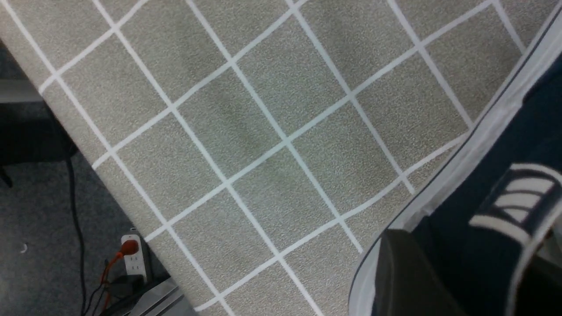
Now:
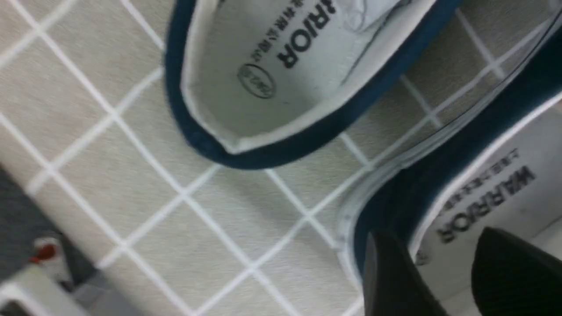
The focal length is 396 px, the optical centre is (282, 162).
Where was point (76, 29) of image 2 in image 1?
[256, 184]
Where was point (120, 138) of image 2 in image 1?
[282, 276]
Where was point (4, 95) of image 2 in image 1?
[190, 232]
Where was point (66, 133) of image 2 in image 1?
[238, 267]
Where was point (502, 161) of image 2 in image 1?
out of view
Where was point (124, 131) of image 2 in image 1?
[286, 271]
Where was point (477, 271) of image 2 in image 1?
on the gripper
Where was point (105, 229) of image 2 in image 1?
out of view
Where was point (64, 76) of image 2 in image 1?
[241, 221]
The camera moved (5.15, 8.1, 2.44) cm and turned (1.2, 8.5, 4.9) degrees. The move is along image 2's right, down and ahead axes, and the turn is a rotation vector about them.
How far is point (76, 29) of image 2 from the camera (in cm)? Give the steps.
Same point in image 1: (256, 184)
Lens distortion: small
Without the rotation = (256, 184) rotated by (-1.2, -8.5, -4.9) degrees = (198, 198)
Parallax in y = 198 - 29 = 169 px
Pixels from centre = 198 - 162 = 36 px
Depth = (focal length * move down - pixels from centre * move ahead) / parallax = (396 * 8.1 - 36 * 2.44) / 169 = (3207.6 - 87.84) / 169 = 3119.76 / 169 = 18.5 cm
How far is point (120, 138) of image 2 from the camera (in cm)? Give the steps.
Same point in image 1: (282, 276)
Lens distortion: small
Without the rotation = (282, 276) rotated by (-1.2, -8.5, -4.9) degrees = (233, 288)
Parallax in y = 288 - 138 = 150 px
Pixels from centre = 288 - 162 = 126 px
Depth = (focal length * move down - pixels from centre * move ahead) / parallax = (396 * 8.1 - 126 * 2.44) / 150 = (3207.6 - 307.44) / 150 = 2900.16 / 150 = 19.3 cm
